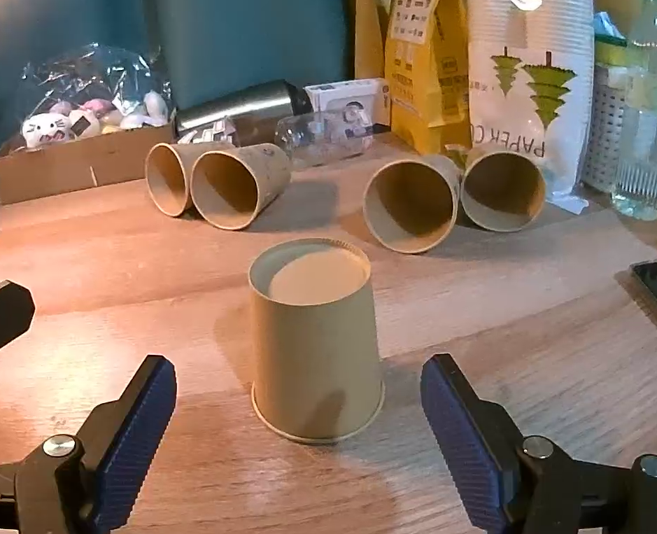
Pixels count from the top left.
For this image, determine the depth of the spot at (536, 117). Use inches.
14.3

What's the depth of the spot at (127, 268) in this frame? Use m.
0.330

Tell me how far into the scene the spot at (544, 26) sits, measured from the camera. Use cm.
32.0

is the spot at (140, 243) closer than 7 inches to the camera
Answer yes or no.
no

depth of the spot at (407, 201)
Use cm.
36.3

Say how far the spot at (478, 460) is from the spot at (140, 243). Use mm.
352

